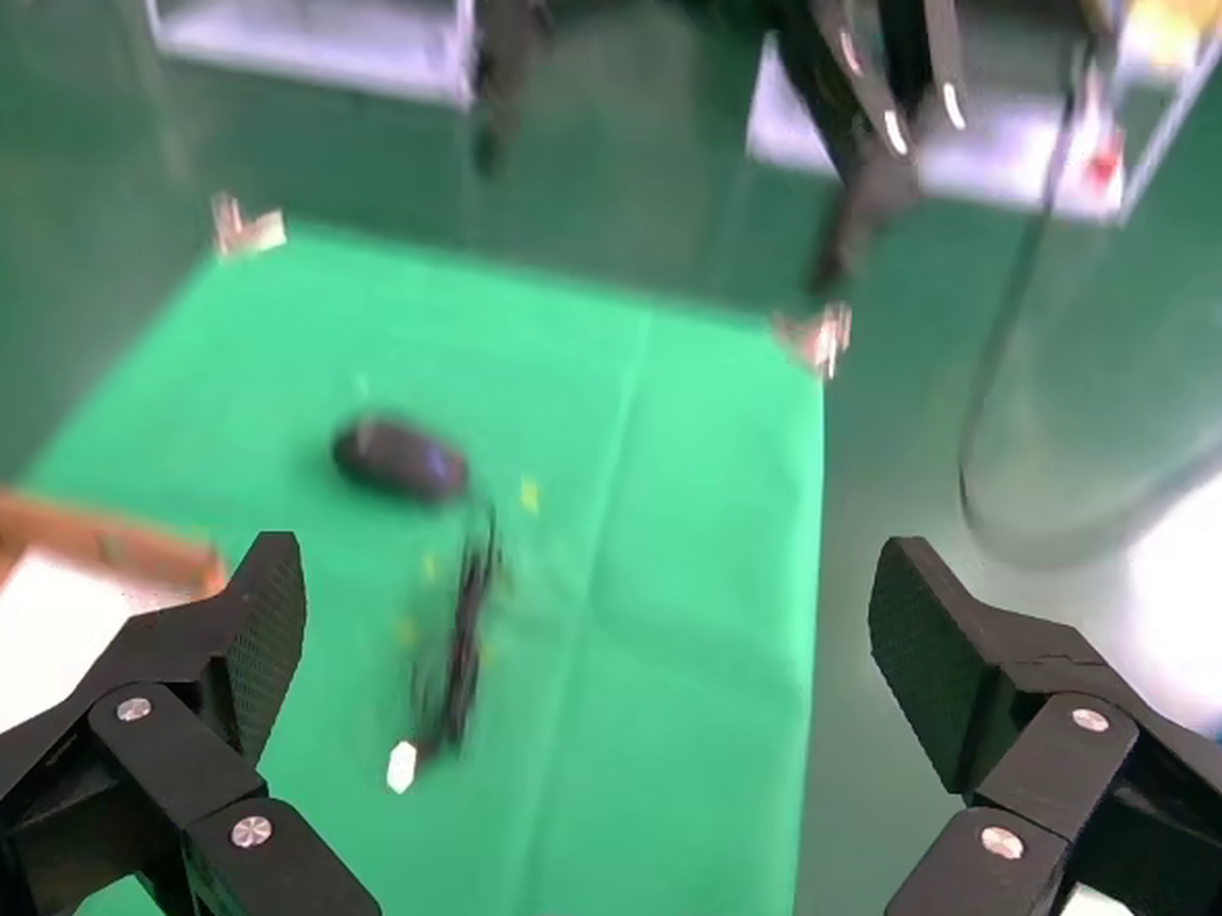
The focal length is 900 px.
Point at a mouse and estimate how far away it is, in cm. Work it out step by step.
Pixel: (393, 455)
Edge pixels: (335, 438), (467, 478)
Size in pixels = √((467 - 335)² + (478 - 438)²) = 138 px
Physical size ≈ 10.0 cm
Depth = focal length · physical size / size in pixels = 900 · 10.0 / 138 = 65.2 cm
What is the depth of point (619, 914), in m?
0.476
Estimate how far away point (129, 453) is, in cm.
65.5
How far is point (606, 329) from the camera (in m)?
0.777
